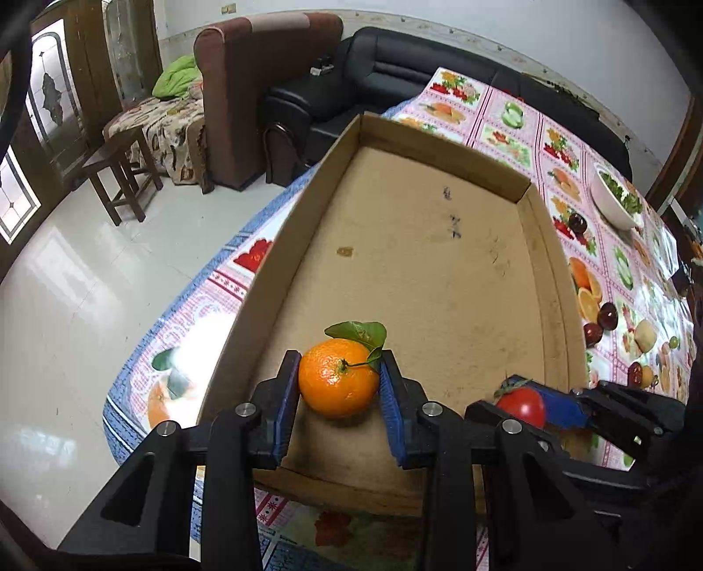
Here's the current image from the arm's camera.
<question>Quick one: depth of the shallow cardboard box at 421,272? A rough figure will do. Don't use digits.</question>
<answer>Eighteen centimetres</answer>
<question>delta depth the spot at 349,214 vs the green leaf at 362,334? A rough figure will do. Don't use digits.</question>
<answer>Nine centimetres</answer>
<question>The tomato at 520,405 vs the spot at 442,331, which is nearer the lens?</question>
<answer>The tomato at 520,405</answer>
